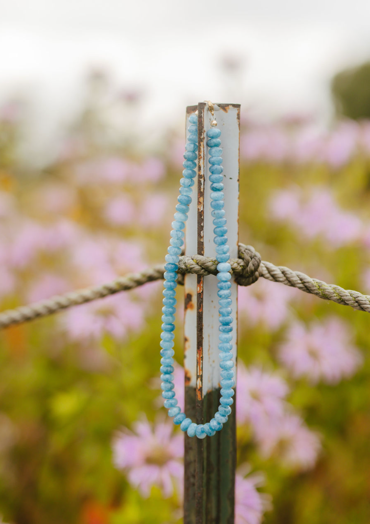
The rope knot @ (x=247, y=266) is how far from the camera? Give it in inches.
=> about 13.0 inches
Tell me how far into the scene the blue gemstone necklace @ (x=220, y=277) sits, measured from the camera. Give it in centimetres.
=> about 30.5 centimetres
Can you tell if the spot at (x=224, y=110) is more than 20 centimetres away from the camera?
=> yes
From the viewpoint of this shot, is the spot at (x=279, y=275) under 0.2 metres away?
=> no
